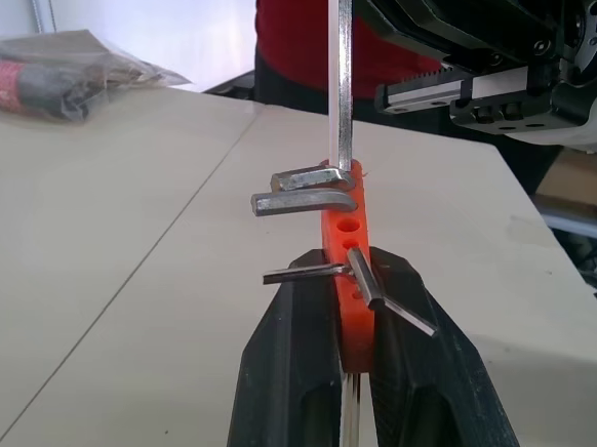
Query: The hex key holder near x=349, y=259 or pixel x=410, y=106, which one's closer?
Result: The nearer one is the hex key holder near x=349, y=259.
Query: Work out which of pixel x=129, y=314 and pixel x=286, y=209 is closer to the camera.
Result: That's pixel x=286, y=209.
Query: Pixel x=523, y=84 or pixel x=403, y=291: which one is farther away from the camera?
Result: Pixel x=523, y=84 sits farther back.
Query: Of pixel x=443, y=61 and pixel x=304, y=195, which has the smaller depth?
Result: Pixel x=304, y=195.
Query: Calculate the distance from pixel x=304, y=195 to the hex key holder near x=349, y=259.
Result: It's about 15 millimeters.
